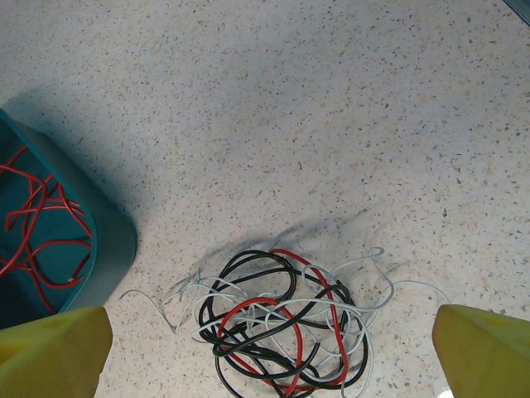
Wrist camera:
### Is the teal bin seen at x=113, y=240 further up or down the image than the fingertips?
Up.

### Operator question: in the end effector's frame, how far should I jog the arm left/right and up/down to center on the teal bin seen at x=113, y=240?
0.133 meters to the left; 0.079 meters down.

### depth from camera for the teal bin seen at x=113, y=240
0.275 meters.

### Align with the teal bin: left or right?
Left.

